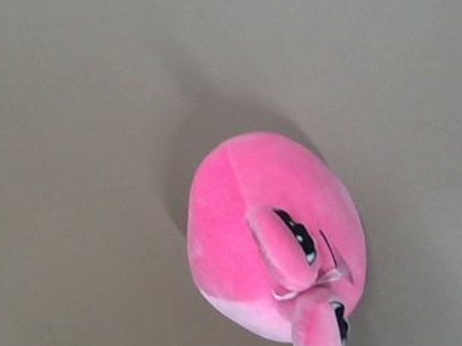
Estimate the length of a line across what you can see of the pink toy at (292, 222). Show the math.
Real span: about 14.7 cm
Opposite edges: (236, 320), (325, 166)
Span in the image = sqrt((325 - 236)^2 + (320 - 166)^2) = 178 px
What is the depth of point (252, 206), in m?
0.383
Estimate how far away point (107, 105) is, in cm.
54.0
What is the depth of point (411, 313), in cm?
54.9
